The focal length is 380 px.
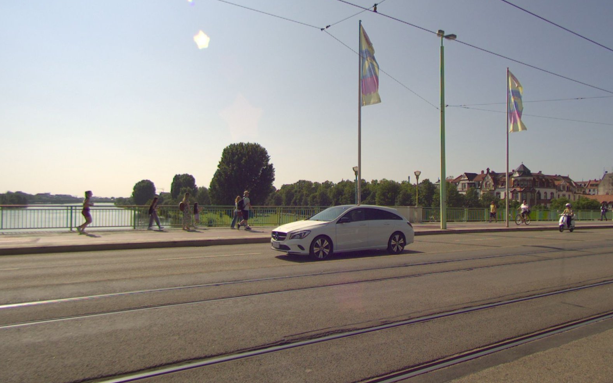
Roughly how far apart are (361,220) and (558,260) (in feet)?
16.0

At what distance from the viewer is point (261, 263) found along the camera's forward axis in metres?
8.25

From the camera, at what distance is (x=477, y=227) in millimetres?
22378

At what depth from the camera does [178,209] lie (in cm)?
1773

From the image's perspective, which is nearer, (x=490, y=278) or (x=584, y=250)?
(x=490, y=278)

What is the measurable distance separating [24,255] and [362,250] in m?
9.71

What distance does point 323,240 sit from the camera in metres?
10.3

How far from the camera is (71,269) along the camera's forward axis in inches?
330

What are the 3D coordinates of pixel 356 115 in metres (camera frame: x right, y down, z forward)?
(2.43, -3.53, 18.66)

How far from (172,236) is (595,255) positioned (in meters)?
13.1

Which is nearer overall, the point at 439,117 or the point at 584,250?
the point at 584,250

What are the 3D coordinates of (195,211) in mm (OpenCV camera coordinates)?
(-5529, 947, 19162)

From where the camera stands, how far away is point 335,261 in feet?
28.3

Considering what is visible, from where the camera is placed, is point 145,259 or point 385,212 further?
point 385,212

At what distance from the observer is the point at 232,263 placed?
9176 millimetres

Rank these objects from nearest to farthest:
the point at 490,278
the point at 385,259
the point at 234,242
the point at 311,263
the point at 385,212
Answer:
1. the point at 490,278
2. the point at 311,263
3. the point at 385,259
4. the point at 385,212
5. the point at 234,242

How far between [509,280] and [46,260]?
10598 millimetres

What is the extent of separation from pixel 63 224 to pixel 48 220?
1474 mm

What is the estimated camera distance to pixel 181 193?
17.8 meters

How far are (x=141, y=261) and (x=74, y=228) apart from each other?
8.73 metres

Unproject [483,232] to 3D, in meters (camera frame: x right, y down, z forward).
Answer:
(9.03, 2.00, 19.55)

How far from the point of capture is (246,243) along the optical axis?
14.0 meters

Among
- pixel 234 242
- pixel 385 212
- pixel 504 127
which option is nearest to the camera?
pixel 385 212
